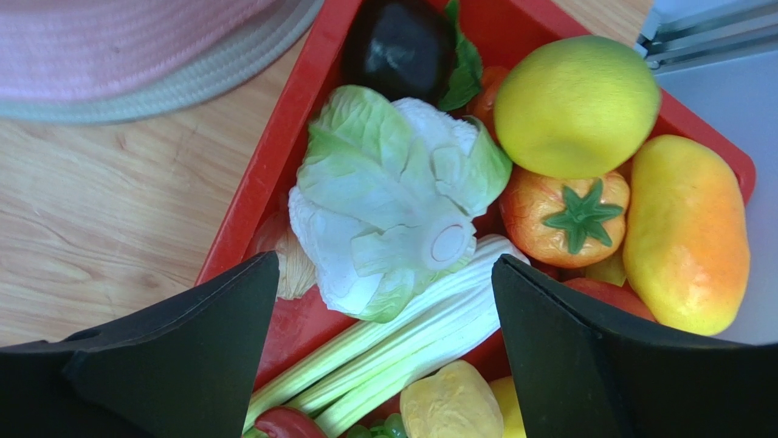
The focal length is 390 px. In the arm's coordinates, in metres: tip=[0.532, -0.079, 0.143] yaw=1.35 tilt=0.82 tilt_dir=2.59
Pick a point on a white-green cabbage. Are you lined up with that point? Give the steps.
White-green cabbage: at (383, 192)
Going straight down, the gripper lands at: (358, 246)
Gap right in the picture: about 0.009 m
Gap up in the picture: about 0.025 m
Picture right, in the arm's axes = (cos(yaw), sin(yaw)) = (cos(1.35), sin(1.35)) = (0.219, 0.976)
Picture up, in the arm's axes = (-sin(yaw), cos(yaw)) = (-0.976, 0.219)
Move = gap right * picture right + gap up * picture up = 0.009 * (0.219, 0.976) + 0.025 * (-0.976, 0.219) = (-0.022, 0.014) m
New position = tip + move = (0.532, -0.079) + (-0.022, 0.014) = (0.510, -0.065) m
Length of the move = sqrt((-0.022)^2 + 0.014^2) = 0.026 m
Lined up (within 0.02 m)? 0.026 >= 0.02, so no
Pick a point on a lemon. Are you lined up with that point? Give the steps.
Lemon: at (575, 105)
Going straight down, the gripper lands at: (358, 246)
Gap right in the picture: about 0.092 m
Gap up in the picture: about 0.063 m
Picture right, in the arm's axes = (cos(yaw), sin(yaw)) = (cos(1.35), sin(1.35)) = (0.219, 0.976)
Picture up, in the arm's axes = (-sin(yaw), cos(yaw)) = (-0.976, 0.219)
Move = gap right * picture right + gap up * picture up = 0.092 * (0.219, 0.976) + 0.063 * (-0.976, 0.219) = (-0.041, 0.104) m
New position = tip + move = (0.532, -0.079) + (-0.041, 0.104) = (0.491, 0.025) m
Length of the move = sqrt((-0.041)^2 + 0.104^2) = 0.112 m
Lined up (within 0.02 m)? 0.112 >= 0.02, so no
